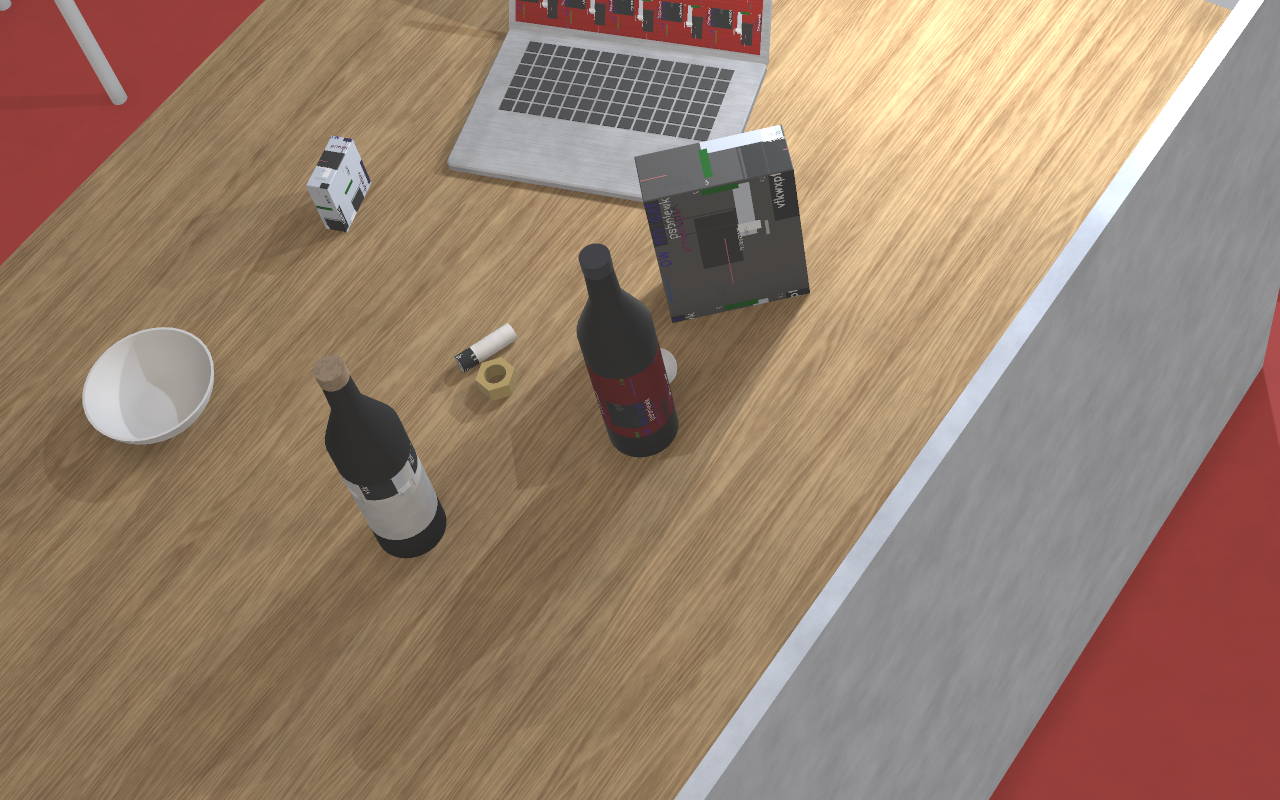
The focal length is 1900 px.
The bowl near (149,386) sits 2.14 metres from the camera.
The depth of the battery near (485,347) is 2.08 metres.
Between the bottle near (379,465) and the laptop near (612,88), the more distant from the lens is the laptop.
